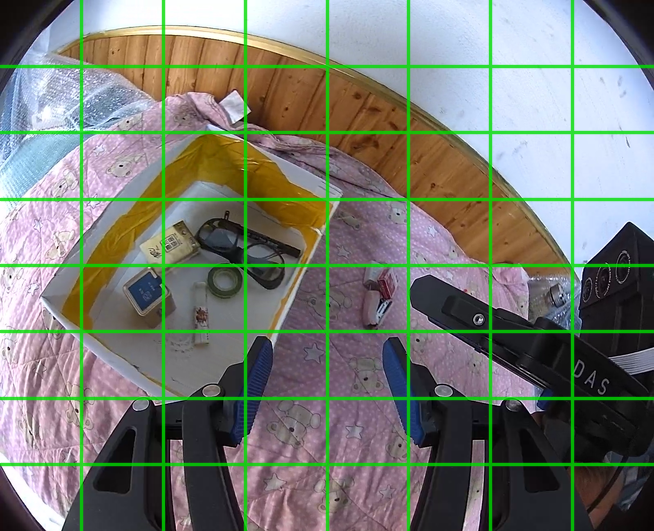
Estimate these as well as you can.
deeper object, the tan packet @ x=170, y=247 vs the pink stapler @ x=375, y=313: The pink stapler.
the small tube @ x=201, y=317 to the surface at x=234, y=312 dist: 4.5 centimeters.
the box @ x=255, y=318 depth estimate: 32.1 centimeters.
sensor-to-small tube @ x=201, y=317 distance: 28.2 centimeters.
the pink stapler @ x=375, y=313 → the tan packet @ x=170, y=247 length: 31.2 centimeters.
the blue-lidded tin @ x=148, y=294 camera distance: 22.7 centimeters.
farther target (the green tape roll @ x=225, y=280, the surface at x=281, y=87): The surface at x=281, y=87.
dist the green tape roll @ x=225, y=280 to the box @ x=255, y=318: 6.7 centimeters.
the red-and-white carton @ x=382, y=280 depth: 38.6 centimeters.
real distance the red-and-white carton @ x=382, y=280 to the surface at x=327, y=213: 13.4 centimeters.
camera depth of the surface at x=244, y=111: 39.8 centimeters.
